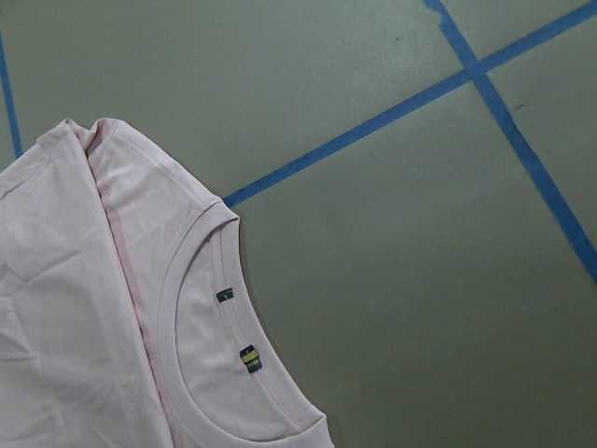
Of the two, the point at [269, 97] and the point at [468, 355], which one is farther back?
The point at [269, 97].
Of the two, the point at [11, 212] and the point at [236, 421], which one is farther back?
The point at [11, 212].
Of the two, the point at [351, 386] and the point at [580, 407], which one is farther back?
The point at [351, 386].
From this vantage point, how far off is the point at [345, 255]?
11.8 in.
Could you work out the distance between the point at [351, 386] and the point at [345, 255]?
3.4 in.
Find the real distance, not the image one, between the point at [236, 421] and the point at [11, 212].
11.9 in.
